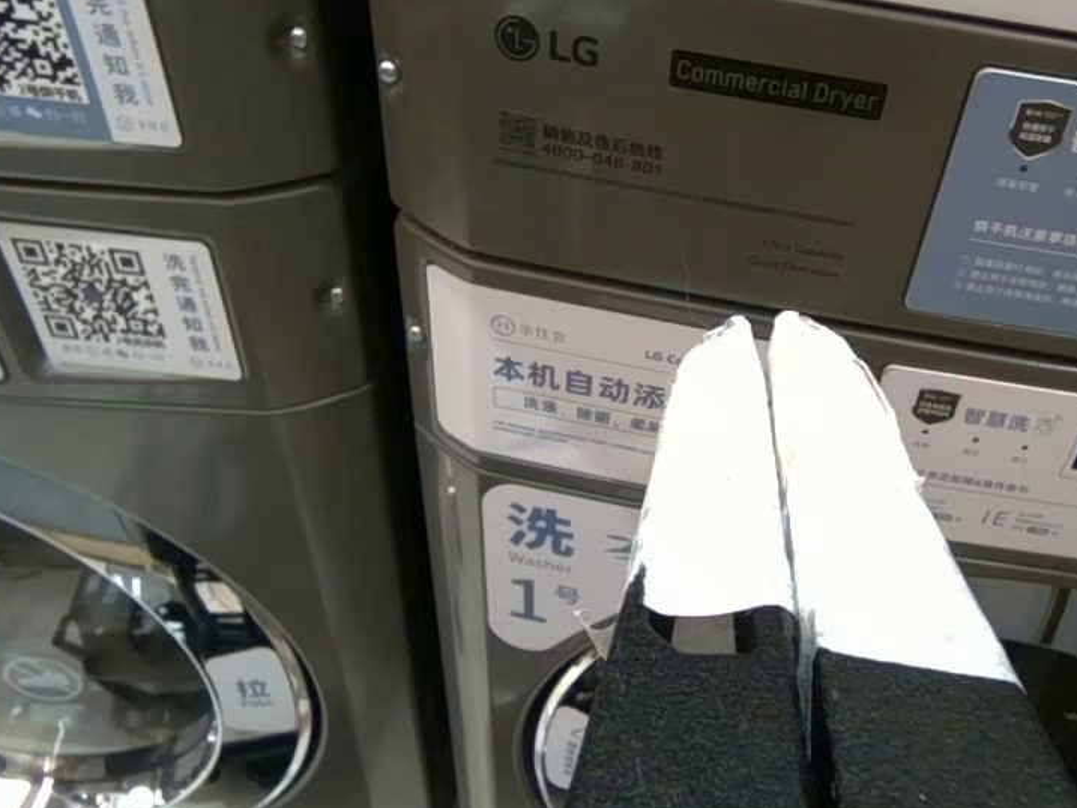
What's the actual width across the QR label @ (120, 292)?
~3.9 inches

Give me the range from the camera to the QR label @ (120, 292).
~18.5 inches

